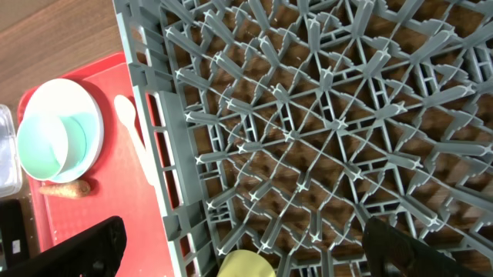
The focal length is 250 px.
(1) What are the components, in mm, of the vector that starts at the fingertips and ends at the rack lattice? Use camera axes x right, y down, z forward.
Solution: 85, -64, 231
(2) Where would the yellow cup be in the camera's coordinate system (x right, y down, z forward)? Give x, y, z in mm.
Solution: 3, 159, 311
